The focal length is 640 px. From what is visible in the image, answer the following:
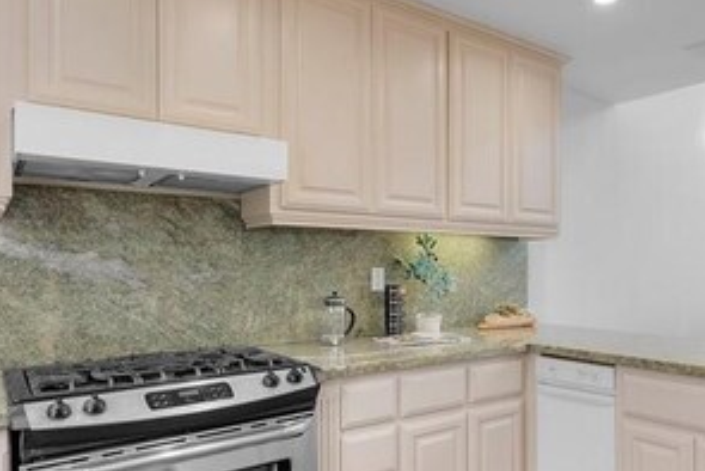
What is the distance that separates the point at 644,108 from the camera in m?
4.67

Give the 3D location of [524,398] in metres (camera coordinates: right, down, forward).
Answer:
(0.77, 0.72, 2.70)

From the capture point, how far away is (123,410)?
1755mm

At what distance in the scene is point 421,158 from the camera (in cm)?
287

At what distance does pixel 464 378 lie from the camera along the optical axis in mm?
2520

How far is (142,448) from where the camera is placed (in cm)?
178

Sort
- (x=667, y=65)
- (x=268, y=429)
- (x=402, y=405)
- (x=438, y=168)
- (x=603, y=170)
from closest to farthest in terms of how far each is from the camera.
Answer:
(x=268, y=429)
(x=402, y=405)
(x=438, y=168)
(x=667, y=65)
(x=603, y=170)

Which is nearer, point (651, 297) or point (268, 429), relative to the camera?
point (268, 429)

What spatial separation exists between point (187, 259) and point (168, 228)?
138 mm

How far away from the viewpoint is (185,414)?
183 cm

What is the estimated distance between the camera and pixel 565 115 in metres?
4.09

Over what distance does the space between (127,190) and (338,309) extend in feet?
3.08

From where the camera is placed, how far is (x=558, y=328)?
3235 millimetres

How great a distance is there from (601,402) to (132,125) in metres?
1.92

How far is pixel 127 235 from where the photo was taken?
2506 mm

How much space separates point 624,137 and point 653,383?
281 centimetres

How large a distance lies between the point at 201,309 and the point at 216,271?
0.16 meters

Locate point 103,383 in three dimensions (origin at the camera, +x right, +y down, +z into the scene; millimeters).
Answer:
(-663, 414, 1852)

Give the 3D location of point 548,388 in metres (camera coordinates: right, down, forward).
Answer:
(0.84, 0.65, 2.60)

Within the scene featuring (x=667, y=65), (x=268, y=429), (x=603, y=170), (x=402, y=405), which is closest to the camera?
(x=268, y=429)

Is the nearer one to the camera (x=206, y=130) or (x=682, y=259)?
(x=206, y=130)

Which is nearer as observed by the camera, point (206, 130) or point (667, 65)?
point (206, 130)

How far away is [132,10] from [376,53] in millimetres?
956
